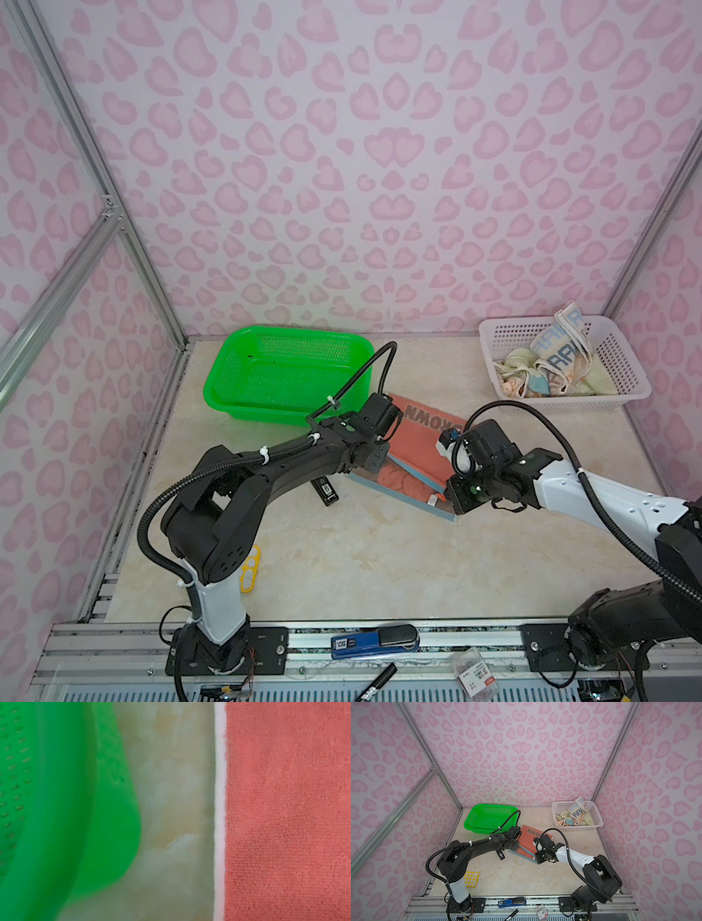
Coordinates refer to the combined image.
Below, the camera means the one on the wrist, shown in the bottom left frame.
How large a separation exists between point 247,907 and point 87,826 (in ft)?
0.286

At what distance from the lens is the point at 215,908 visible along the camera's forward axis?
0.450 ft

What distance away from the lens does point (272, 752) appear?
0.140m

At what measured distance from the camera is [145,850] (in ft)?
0.559

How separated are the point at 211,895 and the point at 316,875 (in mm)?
56

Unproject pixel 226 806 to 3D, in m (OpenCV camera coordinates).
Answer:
(0.026, -0.002, 0.144)

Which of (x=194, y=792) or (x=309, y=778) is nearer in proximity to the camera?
(x=309, y=778)

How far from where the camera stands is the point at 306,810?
0.125 metres

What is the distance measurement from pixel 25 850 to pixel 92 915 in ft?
0.372

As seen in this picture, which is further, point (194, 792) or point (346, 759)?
point (194, 792)

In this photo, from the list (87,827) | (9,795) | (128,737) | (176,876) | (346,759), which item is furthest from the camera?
(9,795)

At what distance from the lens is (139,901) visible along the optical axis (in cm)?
16.6

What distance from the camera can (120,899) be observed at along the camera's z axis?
171 mm

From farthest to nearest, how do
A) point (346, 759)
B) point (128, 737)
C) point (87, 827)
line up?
1. point (128, 737)
2. point (346, 759)
3. point (87, 827)

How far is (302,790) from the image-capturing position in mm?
129

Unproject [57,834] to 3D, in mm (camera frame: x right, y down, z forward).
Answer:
(-27, 6, 74)

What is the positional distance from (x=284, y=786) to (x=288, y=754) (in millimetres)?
15

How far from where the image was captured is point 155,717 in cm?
18.4

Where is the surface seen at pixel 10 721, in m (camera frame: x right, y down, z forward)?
(-0.103, -0.051, 0.222)

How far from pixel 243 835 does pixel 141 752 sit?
0.082 m

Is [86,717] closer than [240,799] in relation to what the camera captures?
Yes

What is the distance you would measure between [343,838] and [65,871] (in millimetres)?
109

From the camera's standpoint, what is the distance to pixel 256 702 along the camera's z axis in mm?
150
